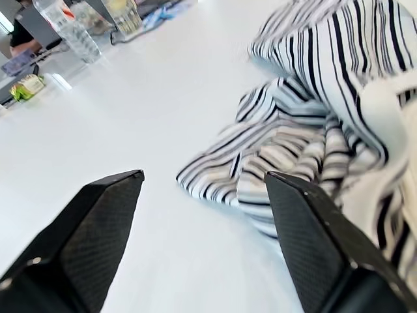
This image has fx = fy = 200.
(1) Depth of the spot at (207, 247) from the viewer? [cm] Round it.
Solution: Around 16 cm
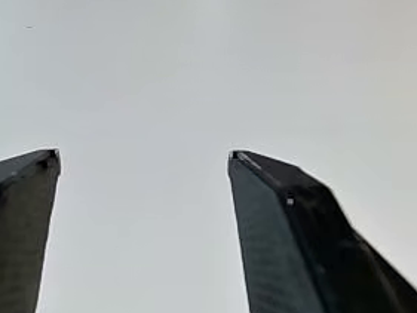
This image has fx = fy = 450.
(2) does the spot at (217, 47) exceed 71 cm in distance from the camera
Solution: No
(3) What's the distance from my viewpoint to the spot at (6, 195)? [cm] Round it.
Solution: Around 7 cm
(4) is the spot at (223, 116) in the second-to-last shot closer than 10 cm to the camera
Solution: No
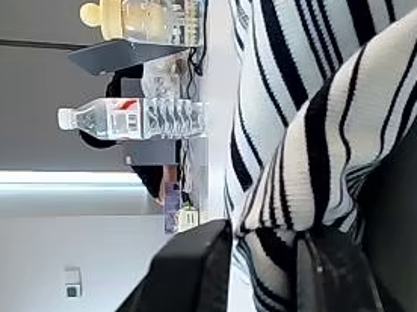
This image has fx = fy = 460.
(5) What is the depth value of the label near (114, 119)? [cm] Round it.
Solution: Around 78 cm
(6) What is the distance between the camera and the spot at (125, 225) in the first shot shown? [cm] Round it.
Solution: Around 8 cm
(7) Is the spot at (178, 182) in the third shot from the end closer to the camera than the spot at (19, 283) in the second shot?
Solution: No
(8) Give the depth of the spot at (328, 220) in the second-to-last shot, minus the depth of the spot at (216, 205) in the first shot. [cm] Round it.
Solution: -10 cm
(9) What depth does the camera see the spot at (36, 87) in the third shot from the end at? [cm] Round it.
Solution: Around 63 cm
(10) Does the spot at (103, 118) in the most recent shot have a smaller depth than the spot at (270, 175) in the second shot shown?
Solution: No
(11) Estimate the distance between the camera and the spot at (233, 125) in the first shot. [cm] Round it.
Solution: Around 22 cm
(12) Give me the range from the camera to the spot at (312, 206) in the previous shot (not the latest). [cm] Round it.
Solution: Around 7 cm
